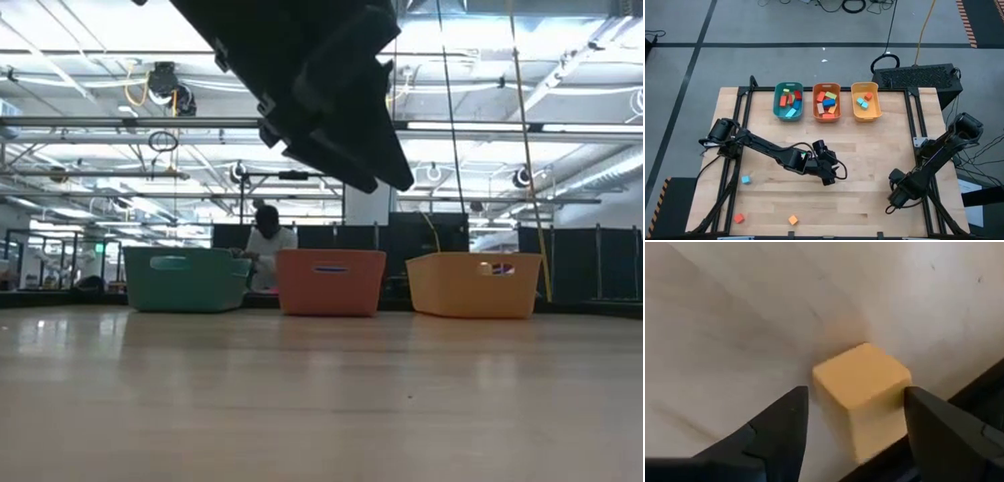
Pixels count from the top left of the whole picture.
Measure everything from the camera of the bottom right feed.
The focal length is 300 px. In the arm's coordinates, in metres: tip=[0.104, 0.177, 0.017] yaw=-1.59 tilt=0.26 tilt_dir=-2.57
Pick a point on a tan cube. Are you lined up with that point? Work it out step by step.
Tan cube: at (861, 385)
Going straight down, the gripper lands at: (857, 396)
Gap right in the picture ≈ 0.002 m
Gap up in the picture ≈ 0.004 m
Picture right, in the arm's axes = (cos(yaw), sin(yaw)) = (cos(-1.59), sin(-1.59)) = (-0.019, -1.000)
Picture up, in the arm's axes = (-sin(yaw), cos(yaw)) = (1.000, -0.019)
Move = gap right · picture right + gap up · picture up = 0.002 · (-0.019, -1.000) + 0.004 · (1.000, -0.019) = (0.004, -0.002) m
New position = tip + move = (0.104, 0.177) + (0.004, -0.002) = (0.108, 0.175) m
Length of the move = √(0.004² + (-0.002)²) = 0.004 m
Lined up (within 0.02 m)? 0.004 < 0.02, so yes
